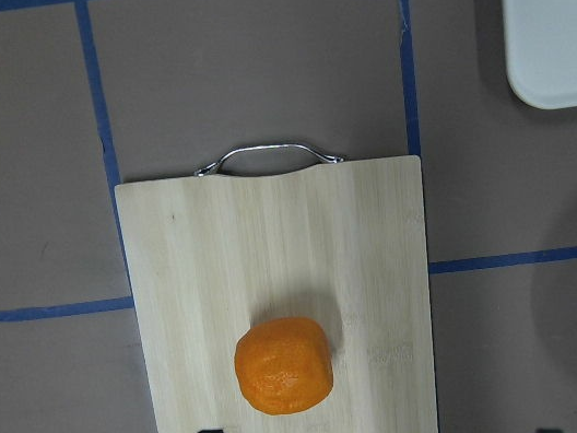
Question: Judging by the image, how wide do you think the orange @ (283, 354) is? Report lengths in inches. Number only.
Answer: 2.8

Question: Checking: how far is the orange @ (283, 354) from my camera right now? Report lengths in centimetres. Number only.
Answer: 35.8

